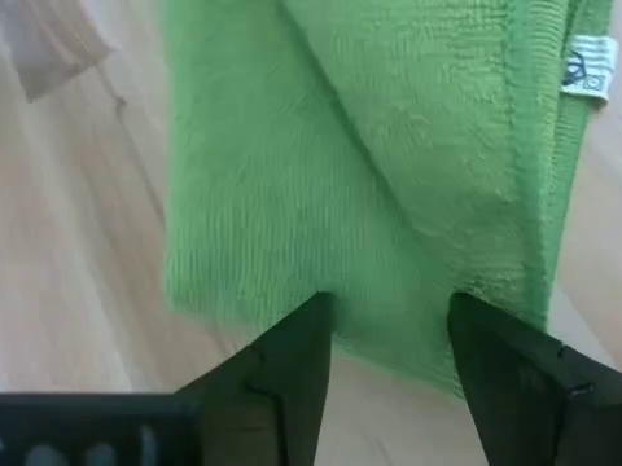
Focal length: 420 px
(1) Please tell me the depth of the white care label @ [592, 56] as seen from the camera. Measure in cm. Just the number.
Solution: 13.3
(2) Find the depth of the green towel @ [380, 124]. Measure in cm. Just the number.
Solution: 10.1
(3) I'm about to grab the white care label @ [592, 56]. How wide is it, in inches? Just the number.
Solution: 0.6
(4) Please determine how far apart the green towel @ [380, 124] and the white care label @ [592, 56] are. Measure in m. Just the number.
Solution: 0.083
